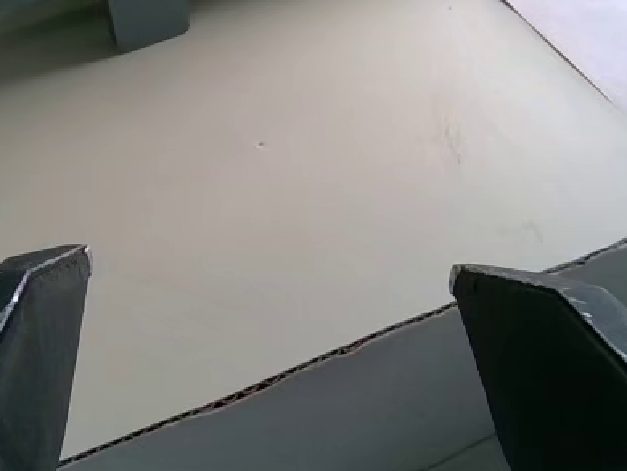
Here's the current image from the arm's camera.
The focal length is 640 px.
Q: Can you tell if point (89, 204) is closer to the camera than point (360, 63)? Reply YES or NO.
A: YES.
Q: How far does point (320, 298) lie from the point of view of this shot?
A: 21.3 cm.
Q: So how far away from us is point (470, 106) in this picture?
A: 28.3 cm.
